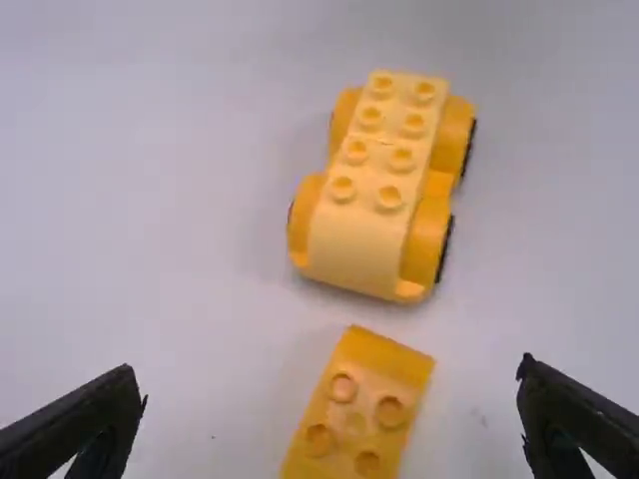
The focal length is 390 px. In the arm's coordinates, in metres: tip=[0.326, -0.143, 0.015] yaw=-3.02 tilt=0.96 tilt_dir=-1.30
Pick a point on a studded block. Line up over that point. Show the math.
Studded block: pixel (356, 413)
Going straight down, the gripper lands at: (351, 399)
Gap right in the image ~ 0.002 m
Gap up in the image ~ -0.004 m
Image right, in the arm's axes = (cos(yaw), sin(yaw)) = (cos(-3.02), sin(-3.02)) = (-0.993, -0.121)
Image up, in the arm's axes = (-sin(yaw), cos(yaw)) = (0.121, -0.993)
Move = gap right * image right + gap up * image up = 0.002 * (-0.993, -0.121) + (-0.004) * (0.121, -0.993) = (-0.002, 0.004) m
New position = tip + move = (0.326, -0.143) + (-0.002, 0.004) = (0.324, -0.139) m
Length of the move = sqrt((-0.002)**2 + 0.004**2) = 0.004 m
Lined up before moving (within 0.02 m)? 0.004 < 0.02, so yes
